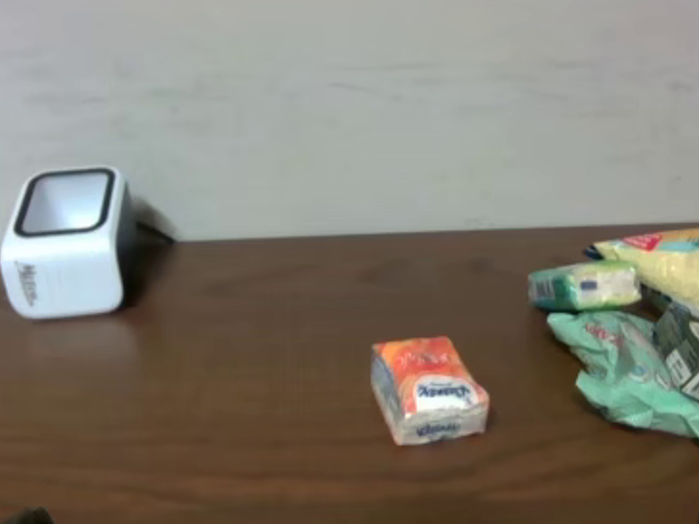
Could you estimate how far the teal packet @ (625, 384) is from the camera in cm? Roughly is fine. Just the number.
37
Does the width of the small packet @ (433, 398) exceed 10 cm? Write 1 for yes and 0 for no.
0
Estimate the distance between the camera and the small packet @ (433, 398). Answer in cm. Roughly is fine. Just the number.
35
